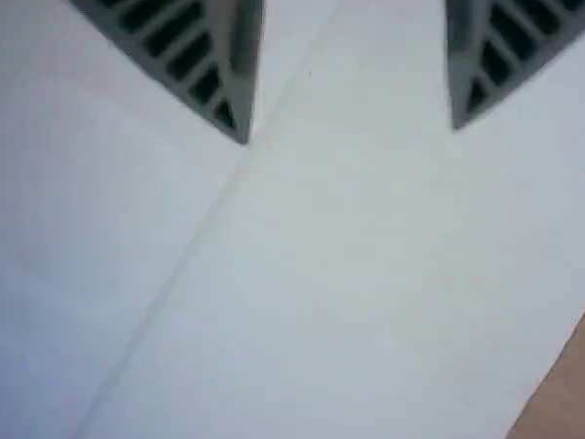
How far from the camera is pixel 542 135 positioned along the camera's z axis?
258mm

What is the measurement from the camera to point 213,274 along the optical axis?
0.257m

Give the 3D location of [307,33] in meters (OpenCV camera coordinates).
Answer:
(0.010, -0.116, 0.276)

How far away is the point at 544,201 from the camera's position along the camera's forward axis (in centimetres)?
25.2

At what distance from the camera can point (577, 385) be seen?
0.761 ft

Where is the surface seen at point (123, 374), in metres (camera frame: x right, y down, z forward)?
(-0.095, 0.087, 0.251)

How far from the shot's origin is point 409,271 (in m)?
0.250

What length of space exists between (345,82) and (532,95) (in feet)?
0.365

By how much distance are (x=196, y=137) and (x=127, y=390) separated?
14.9 centimetres

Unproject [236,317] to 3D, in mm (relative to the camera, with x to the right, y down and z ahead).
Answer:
(-32, 56, 252)

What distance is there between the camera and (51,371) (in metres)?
0.255

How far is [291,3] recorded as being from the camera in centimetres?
28.1

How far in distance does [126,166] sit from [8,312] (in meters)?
0.109

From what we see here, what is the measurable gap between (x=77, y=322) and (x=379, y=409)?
17.6cm

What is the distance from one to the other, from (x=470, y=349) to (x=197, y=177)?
0.594 feet

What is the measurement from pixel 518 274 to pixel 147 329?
210 millimetres

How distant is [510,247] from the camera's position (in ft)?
0.815

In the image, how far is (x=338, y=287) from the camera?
251 mm
